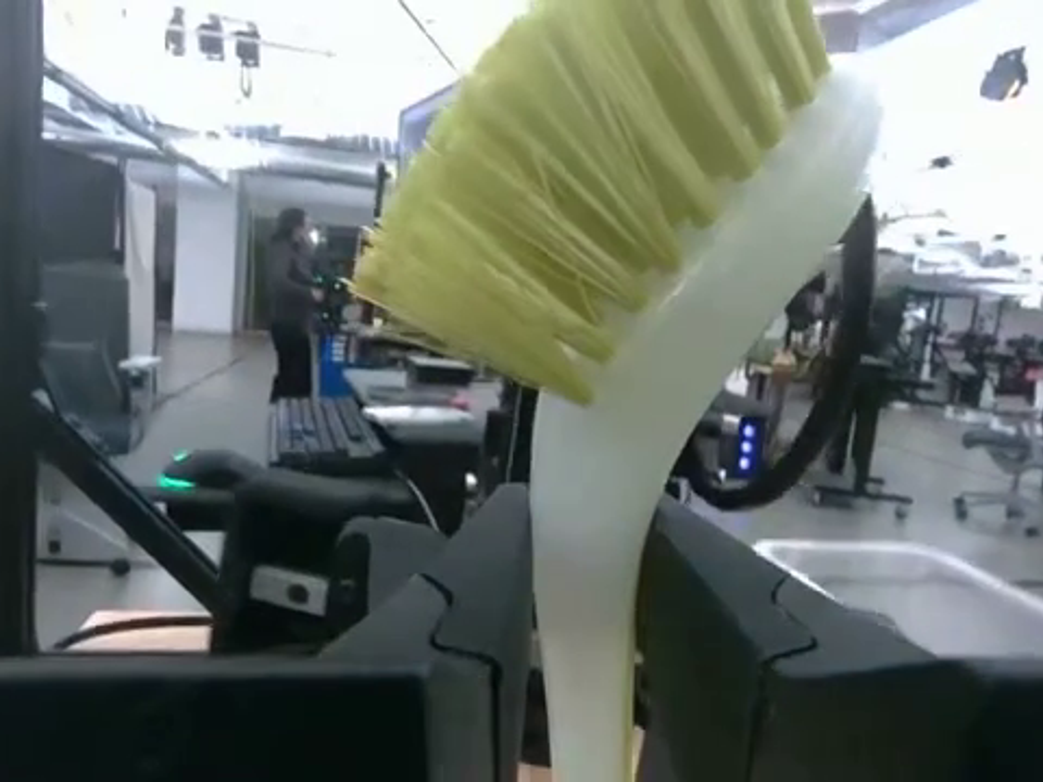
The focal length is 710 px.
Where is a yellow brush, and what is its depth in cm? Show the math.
Location: (626, 203)
Endpoints: (364, 262), (707, 400)
Span in pixels = sqrt((707 - 364)^2 + (400 - 262)^2) = 370 px
True span: about 4.8 cm
Distance from the camera = focal length * true span / span in pixels = 710 * 4.8 / 370 = 9.2 cm
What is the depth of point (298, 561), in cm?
22.7
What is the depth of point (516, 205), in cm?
8.8
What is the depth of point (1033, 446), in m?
4.704
